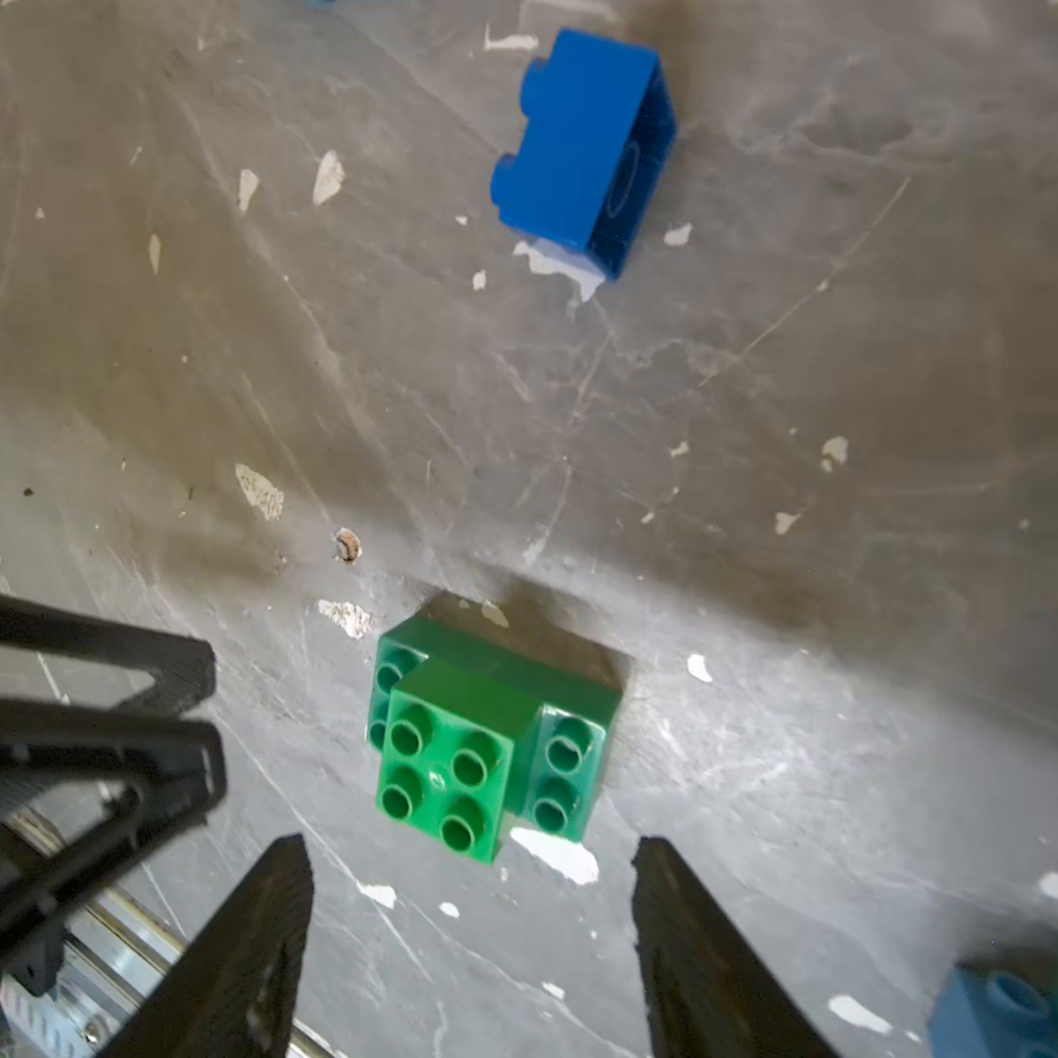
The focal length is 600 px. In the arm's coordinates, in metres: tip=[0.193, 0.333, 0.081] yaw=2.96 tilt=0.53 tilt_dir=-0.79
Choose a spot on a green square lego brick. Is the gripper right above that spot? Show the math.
Green square lego brick: at (460, 718)
Where the gripper would land: (560, 724)
Error right in the image ≈ -0.018 m
Error up in the image ≈ 0.005 m
Image right, in the arm's axes = (cos(yaw), sin(yaw)) = (cos(2.96), sin(2.96)) = (-0.984, 0.181)
Image up, in the arm's axes = (-sin(yaw), cos(yaw)) = (-0.181, -0.984)
Move = error right × image right + error up × image up = -0.018 × (-0.984, 0.181) + 0.005 × (-0.181, -0.984) = (0.017, -0.008) m
Target = tip + move = (0.193, 0.333) + (0.017, -0.008) = (0.210, 0.325) m
Distance to move = √(0.017² + (-0.008)²) = 0.019 m
Lined up (within 0.02 m)? 0.019 < 0.02, so yes
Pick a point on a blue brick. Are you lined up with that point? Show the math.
Blue brick: at (572, 189)
Where the gripper would land: (560, 724)
Error right in the image ≈ 0.002 m
Error up in the image ≈ 0.106 m
Image right, in the arm's axes = (cos(yaw), sin(yaw)) = (cos(2.96), sin(2.96)) = (-0.984, 0.181)
Image up, in the arm's axes = (-sin(yaw), cos(yaw)) = (-0.181, -0.984)
Move = error right × image right + error up × image up = 0.002 × (-0.984, 0.181) + 0.106 × (-0.181, -0.984) = (-0.021, -0.104) m
Target = tip + move = (0.193, 0.333) + (-0.021, -0.104) = (0.172, 0.229) m
Distance to move = √((-0.021)² + (-0.104)²) = 0.106 m
Lined up (within 0.02 m)? 0.106 ≥ 0.02, so no
